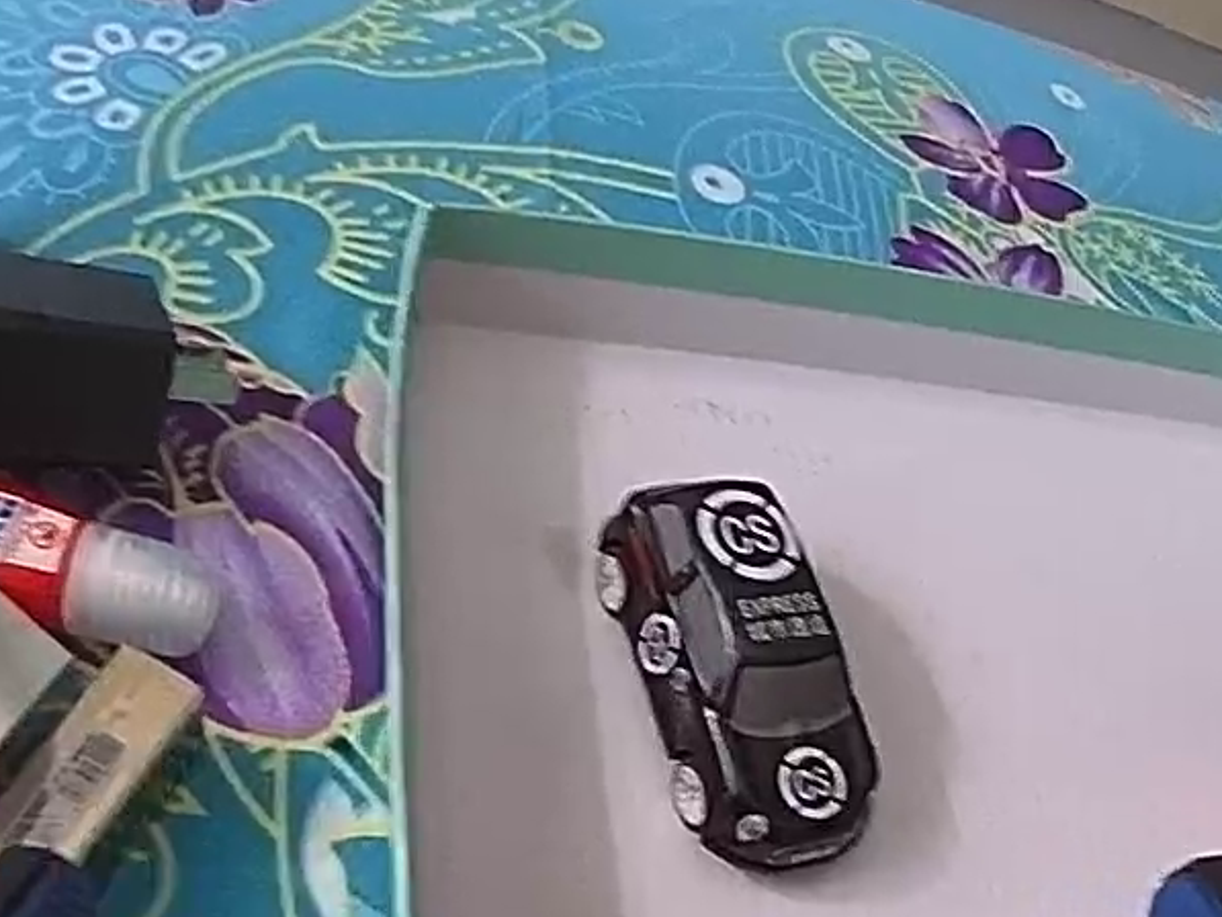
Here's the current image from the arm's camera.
Question: Would the black toy car be narrow enough for fingers opened to 6.7cm?
Answer: Yes.

Question: Measured against the black toy car, does the red glue tube sit left or right in the frame?
Answer: Left.

Question: Consider the black toy car. Is the black charger to its right or its left in the image?
Answer: Left.

Question: Say whether the red glue tube appears up or down from the black charger in the image.
Answer: Down.

Question: To get the black charger to the black toy car, which way does it have to go in the frame: down or up?
Answer: Down.

